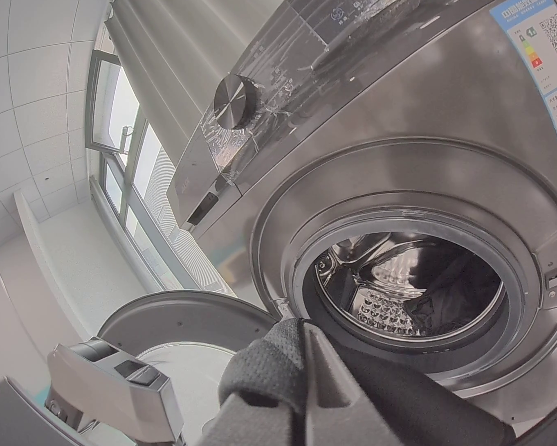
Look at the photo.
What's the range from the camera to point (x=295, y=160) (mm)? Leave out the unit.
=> 208
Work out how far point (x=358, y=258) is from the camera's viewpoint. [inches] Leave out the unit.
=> 23.1
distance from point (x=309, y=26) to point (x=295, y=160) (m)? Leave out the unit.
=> 0.126
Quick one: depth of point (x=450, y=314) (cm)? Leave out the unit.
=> 35.6
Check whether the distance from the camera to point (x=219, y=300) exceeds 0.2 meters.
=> Yep
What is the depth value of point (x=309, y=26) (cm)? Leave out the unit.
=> 13.5
